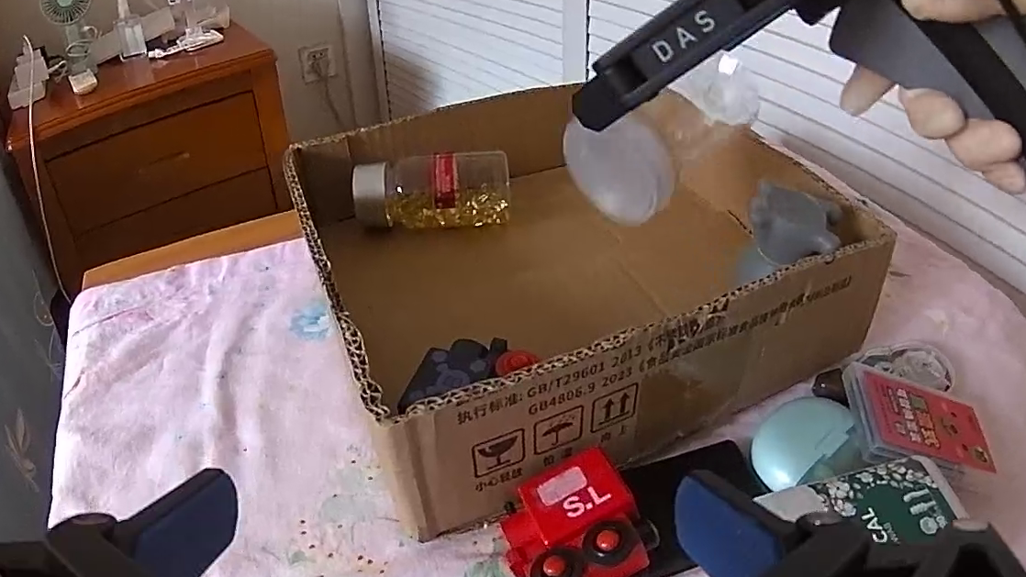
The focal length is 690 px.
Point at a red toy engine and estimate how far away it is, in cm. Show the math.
Pixel: (579, 540)
Opposite edges: (511, 570), (636, 506)
Apparent size = √((636 − 511)² + (570 − 506)²) = 140 px
Actual size ≈ 5.0 cm
Distance from the camera = focal length × actual size / apparent size = 690 × 5.0 / 140 = 24.6 cm
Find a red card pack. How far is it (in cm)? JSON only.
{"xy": [905, 420], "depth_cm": 25.4}
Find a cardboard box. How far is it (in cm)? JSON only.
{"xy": [645, 338], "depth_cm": 23.6}
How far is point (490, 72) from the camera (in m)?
1.123
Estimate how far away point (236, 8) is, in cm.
133.1
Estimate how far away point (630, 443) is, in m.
0.271
